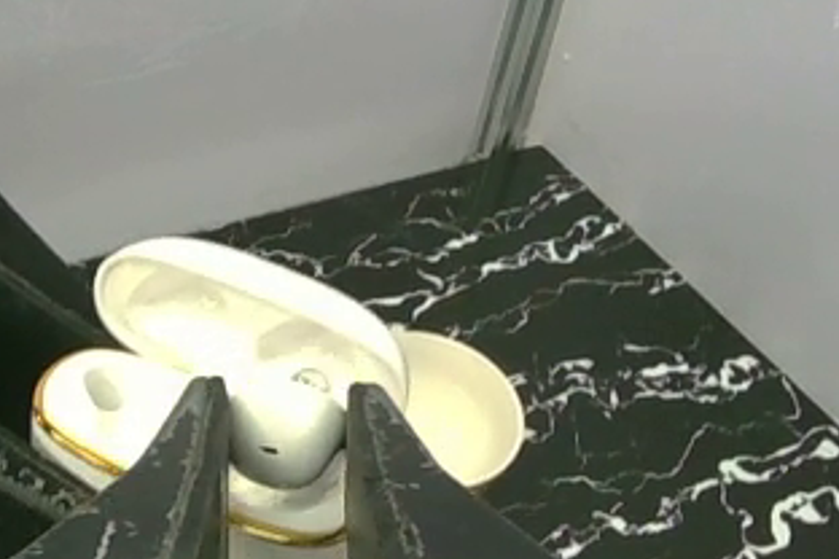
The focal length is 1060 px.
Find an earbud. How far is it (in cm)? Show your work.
Pixel: (286, 428)
Opposite edges: (287, 377), (287, 487)
Size in pixels = 487 - 377 = 110 px
True size ≈ 1.7 cm
Depth = focal length * true size / size in pixels = 1060 * 1.7 / 110 = 16.4 cm
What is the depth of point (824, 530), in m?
0.65
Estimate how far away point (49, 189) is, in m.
0.75
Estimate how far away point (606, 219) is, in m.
0.85
